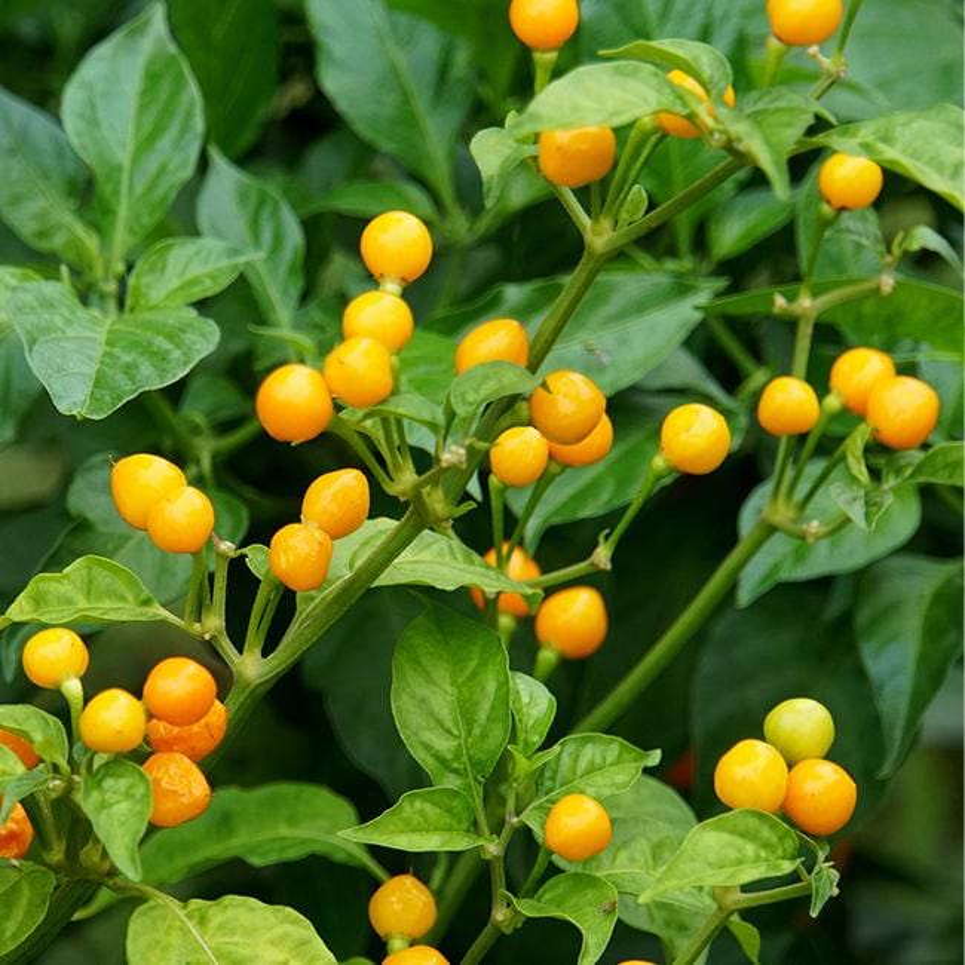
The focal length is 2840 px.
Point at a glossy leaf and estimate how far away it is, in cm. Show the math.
Pixel: (257, 833)
Opposite edges: (141, 851), (355, 818)
Apparent span = √((355 − 141)² + (851 − 818)²) = 217 px
Real span ≈ 3.0 cm
Distance from the camera = focal length × real span ÷ apparent span = 2840 × 3.0 ÷ 217 = 39.3 cm
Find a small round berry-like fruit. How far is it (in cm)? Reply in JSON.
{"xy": [576, 155], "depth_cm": 32.4}
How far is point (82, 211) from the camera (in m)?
0.451
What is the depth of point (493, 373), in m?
0.321
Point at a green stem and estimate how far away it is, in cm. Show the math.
Pixel: (676, 633)
Opposite edges: (581, 732), (771, 524)
Apparent span = √((771 − 581)² + (732 − 524)²) = 282 px
Real span ≈ 4.0 cm
Distance from the camera = focal length × real span ÷ apparent span = 2840 × 4.0 ÷ 282 = 40.3 cm
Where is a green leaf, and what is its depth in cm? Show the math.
Pixel: (600, 321)
Opposite edges: (431, 324), (701, 315)
Apparent span = √((701 − 431)² + (324 − 315)²) = 270 px
Real span ≈ 4.0 cm
Distance from the camera = focal length × real span ÷ apparent span = 2840 × 4.0 ÷ 270 = 42.1 cm
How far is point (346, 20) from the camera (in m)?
0.473
